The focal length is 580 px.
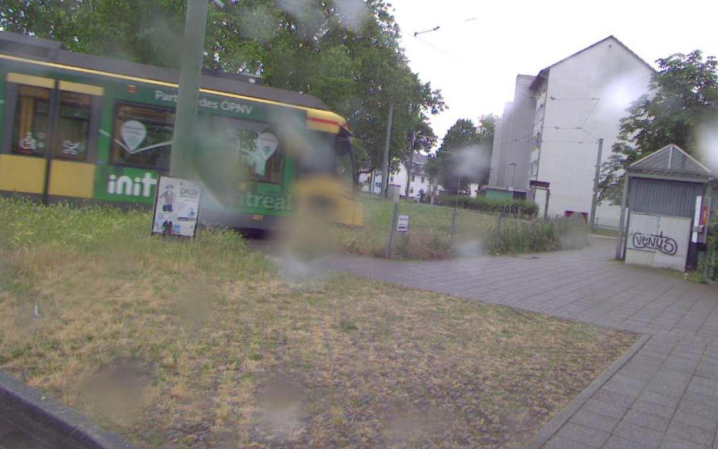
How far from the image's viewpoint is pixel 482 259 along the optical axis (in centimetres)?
1356

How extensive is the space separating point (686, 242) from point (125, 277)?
1326 cm

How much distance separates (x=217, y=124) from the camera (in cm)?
1475

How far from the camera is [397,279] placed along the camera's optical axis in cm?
949

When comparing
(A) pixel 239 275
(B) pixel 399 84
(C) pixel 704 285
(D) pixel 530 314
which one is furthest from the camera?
(B) pixel 399 84

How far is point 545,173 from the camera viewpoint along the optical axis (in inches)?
2082

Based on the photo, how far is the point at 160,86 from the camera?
12257 mm

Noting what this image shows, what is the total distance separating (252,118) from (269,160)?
7.62 ft

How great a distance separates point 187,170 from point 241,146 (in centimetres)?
322

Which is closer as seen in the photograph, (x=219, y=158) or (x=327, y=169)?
(x=219, y=158)

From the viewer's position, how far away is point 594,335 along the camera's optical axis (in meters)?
6.57

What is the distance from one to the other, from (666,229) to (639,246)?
2.72 ft

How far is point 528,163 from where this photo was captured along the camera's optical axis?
202 feet

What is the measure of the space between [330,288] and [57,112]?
23.1 feet

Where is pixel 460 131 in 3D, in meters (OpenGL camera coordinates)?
(13.40, 11.81, -75.37)

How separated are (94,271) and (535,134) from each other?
54.6 m

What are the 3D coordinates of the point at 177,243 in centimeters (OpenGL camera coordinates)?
(-272, -28, -934)

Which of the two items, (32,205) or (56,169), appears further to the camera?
(56,169)

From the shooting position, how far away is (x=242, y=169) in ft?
42.1

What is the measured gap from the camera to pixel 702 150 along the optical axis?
120 feet

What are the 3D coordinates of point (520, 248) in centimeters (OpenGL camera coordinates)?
(478, -69, -1678)

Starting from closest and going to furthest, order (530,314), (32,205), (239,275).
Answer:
(530,314) < (239,275) < (32,205)
